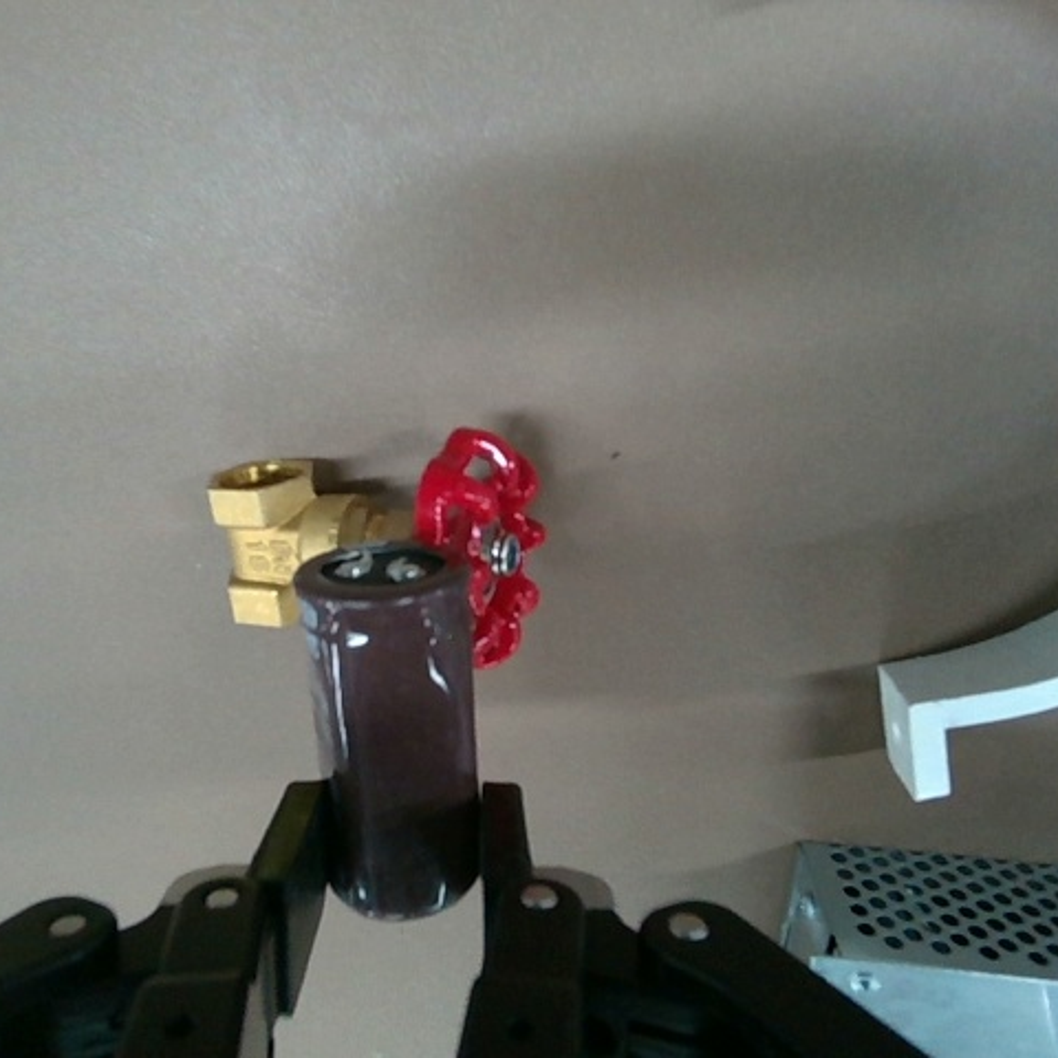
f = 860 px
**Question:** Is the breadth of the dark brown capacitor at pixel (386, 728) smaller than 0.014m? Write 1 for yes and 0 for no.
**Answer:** 0

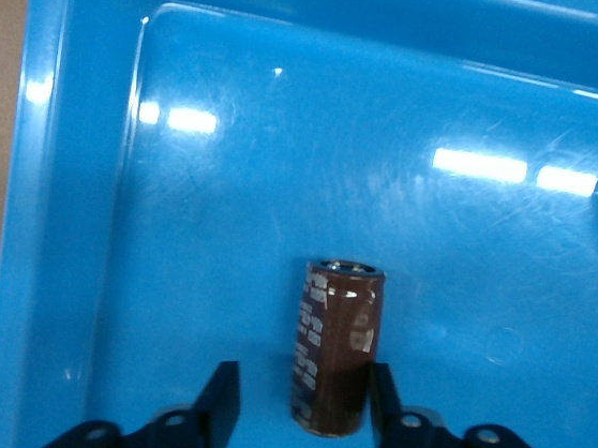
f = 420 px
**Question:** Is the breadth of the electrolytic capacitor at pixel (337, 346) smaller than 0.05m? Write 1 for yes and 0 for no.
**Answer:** 1

